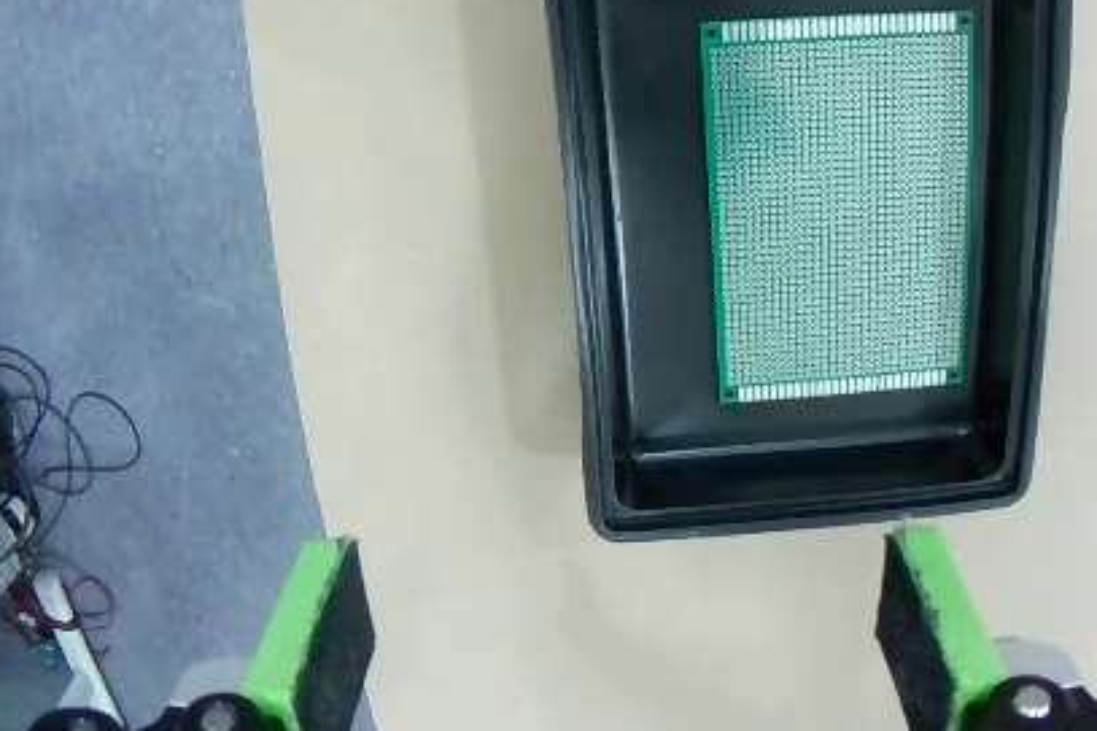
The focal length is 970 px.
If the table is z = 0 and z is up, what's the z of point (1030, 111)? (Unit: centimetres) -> approximately 2.3 cm
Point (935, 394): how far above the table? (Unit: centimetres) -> approximately 0.0 cm
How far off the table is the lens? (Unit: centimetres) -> approximately 27.1 cm
